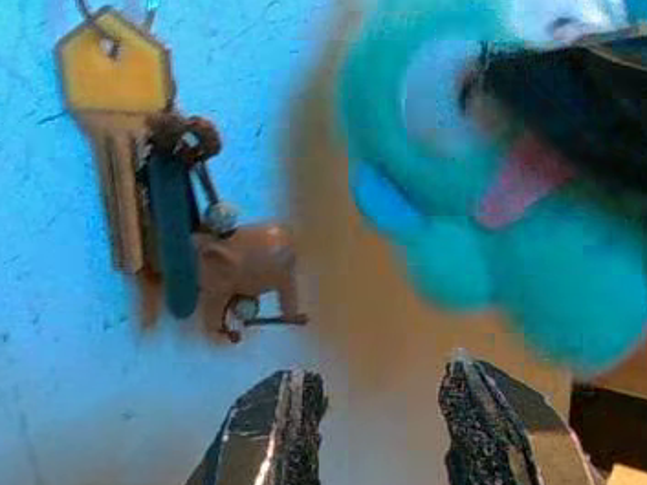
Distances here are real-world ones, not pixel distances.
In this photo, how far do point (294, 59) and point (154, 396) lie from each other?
9.1cm

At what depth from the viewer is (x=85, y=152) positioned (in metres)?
0.147

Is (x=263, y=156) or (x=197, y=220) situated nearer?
(x=197, y=220)

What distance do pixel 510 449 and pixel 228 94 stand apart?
0.387 feet

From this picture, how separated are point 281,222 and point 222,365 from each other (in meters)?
0.040

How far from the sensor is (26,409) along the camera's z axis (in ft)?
0.481

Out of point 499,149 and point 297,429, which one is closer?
point 297,429

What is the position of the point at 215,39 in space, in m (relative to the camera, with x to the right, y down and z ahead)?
(-0.024, -0.046, 0.172)

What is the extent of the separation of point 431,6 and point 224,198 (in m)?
0.063

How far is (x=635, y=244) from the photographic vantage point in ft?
0.500

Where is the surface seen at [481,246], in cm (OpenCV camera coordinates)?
(3.5, 0.1, 16.8)

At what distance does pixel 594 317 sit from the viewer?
0.518ft

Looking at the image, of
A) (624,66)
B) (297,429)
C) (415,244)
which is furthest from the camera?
(415,244)

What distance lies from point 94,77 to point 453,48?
0.238 feet

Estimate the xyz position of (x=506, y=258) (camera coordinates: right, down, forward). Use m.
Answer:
(0.040, 0.004, 0.164)

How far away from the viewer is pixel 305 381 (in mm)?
103

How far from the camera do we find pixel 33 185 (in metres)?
0.139

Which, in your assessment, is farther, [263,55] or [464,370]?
[263,55]

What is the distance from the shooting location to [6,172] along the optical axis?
13.5cm

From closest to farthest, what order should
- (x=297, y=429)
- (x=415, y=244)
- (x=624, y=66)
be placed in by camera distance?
(x=297, y=429), (x=624, y=66), (x=415, y=244)

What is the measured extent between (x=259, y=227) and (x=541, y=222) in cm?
6.0

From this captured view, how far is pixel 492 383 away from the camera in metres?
0.097

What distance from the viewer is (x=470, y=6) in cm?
15.8
